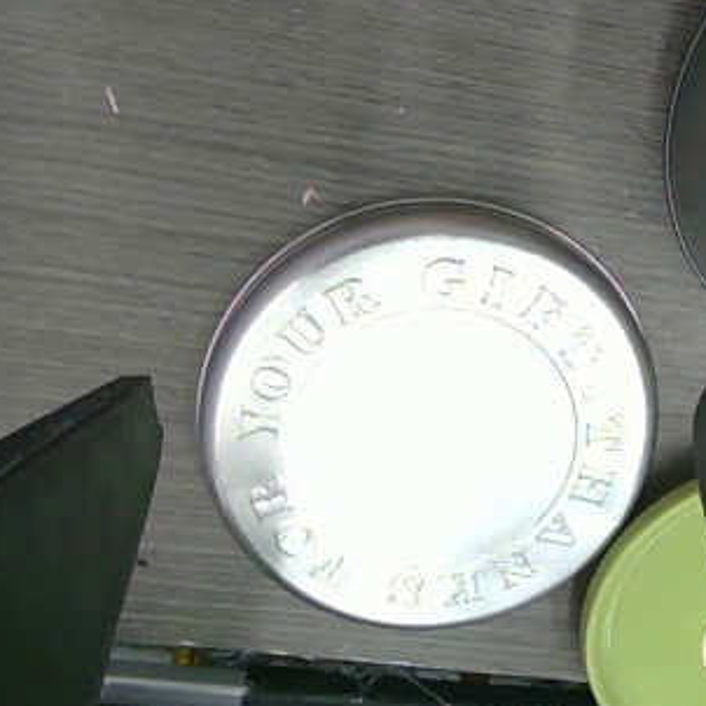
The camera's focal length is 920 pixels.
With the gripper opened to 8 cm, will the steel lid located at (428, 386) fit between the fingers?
No.

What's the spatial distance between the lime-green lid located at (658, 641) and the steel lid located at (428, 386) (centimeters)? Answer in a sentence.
It's about 11.9 cm.

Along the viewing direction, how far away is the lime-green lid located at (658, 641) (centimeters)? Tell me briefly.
Somewhere near 29.3 cm.

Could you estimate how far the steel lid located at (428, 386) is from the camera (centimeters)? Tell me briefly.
25.5 cm, roughly.

